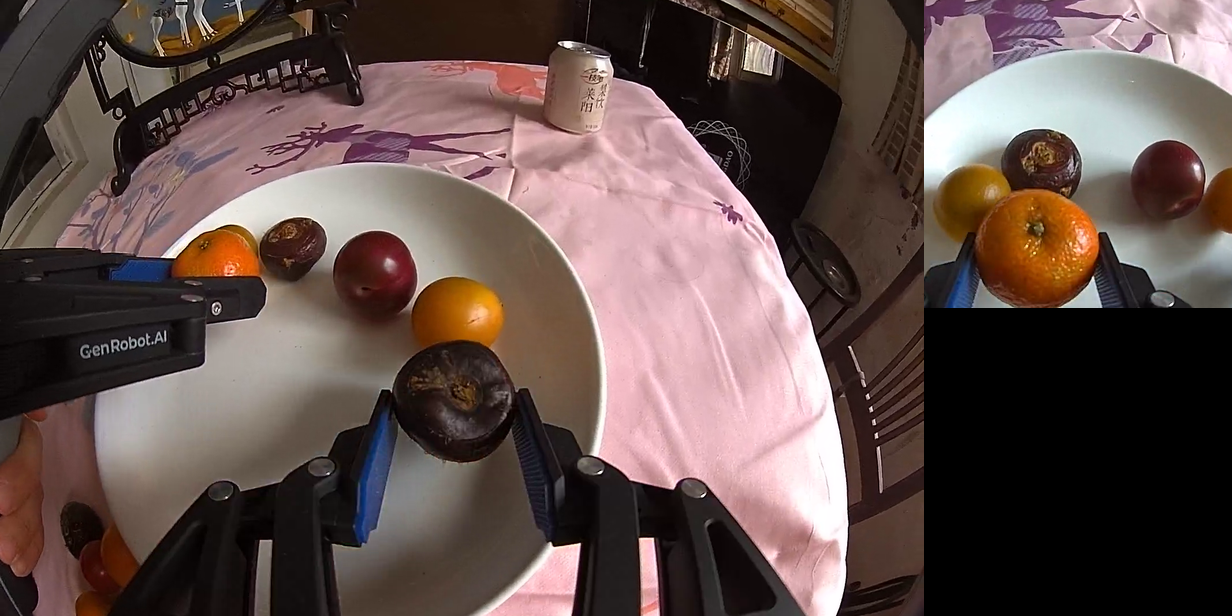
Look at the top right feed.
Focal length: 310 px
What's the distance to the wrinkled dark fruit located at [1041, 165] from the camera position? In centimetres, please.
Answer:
14.7 centimetres
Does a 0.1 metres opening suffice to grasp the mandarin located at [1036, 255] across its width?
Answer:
yes
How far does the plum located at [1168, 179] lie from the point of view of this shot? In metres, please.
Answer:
0.135 metres
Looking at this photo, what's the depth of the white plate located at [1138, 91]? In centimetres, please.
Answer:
18.1 centimetres
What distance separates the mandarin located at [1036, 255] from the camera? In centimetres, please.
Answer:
9.4 centimetres
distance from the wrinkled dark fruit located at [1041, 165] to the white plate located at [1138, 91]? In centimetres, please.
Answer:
8.2 centimetres
